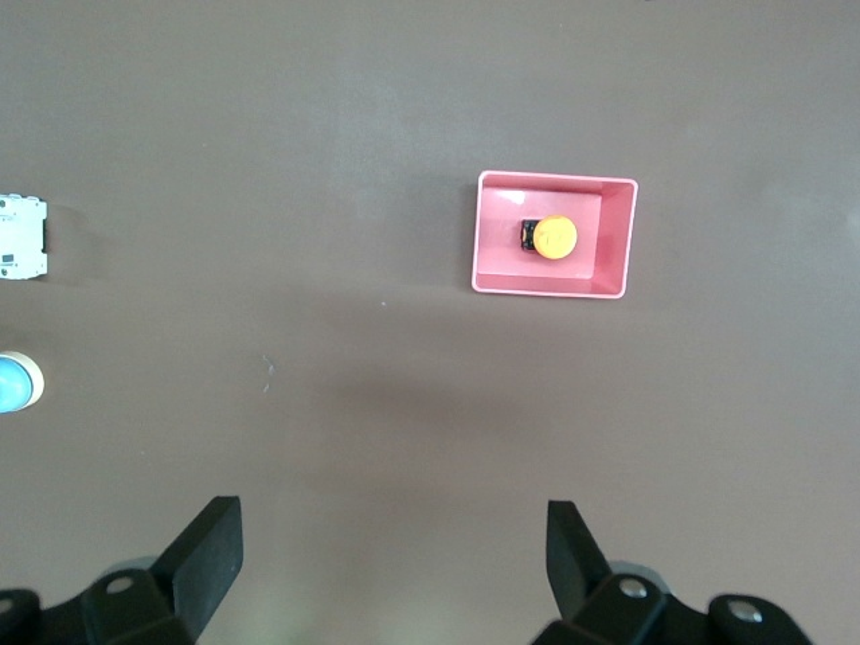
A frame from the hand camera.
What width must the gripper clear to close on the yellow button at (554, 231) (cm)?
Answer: 3.8 cm
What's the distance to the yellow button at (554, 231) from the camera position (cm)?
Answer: 46.1 cm
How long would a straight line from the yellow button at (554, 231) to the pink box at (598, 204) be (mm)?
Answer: 103 mm
